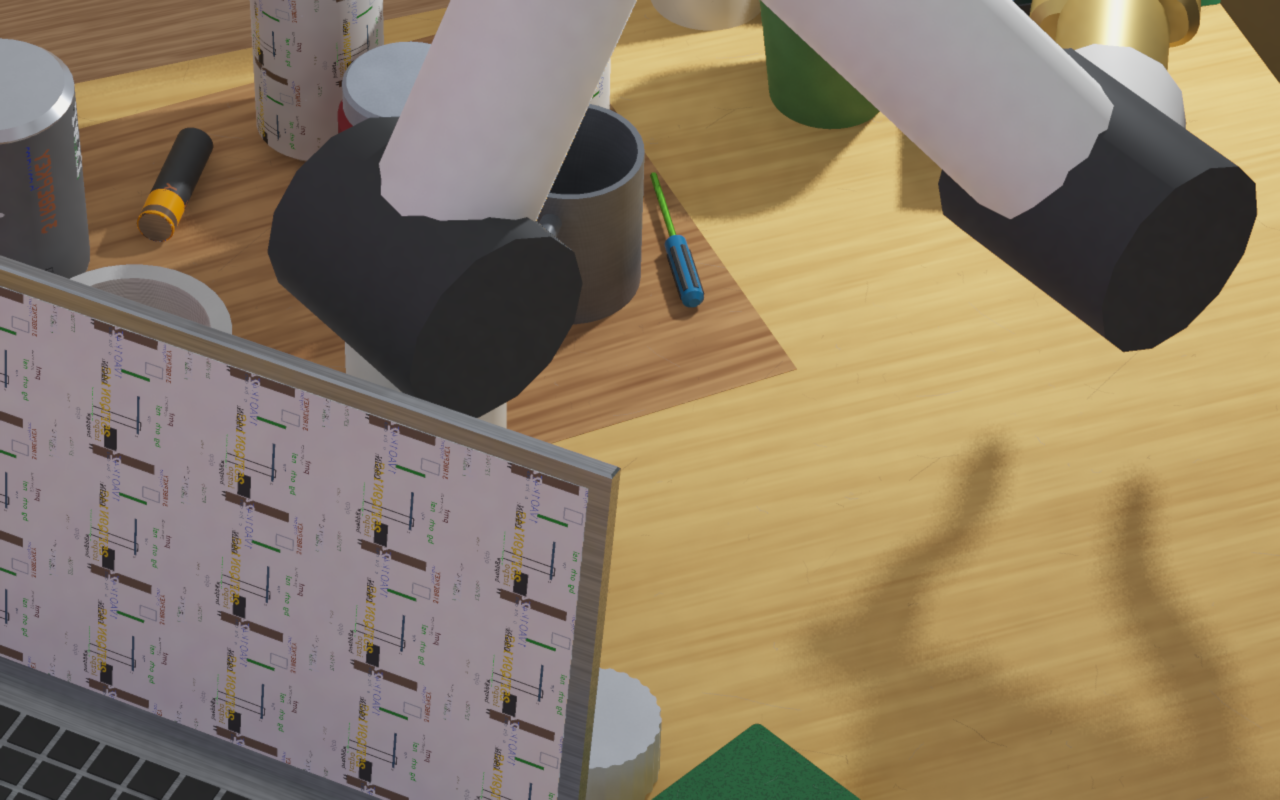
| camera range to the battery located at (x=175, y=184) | 1.94 metres. |
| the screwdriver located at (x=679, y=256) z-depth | 1.92 metres. |
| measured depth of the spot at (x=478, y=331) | 1.61 metres. |
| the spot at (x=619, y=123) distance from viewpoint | 1.89 metres. |
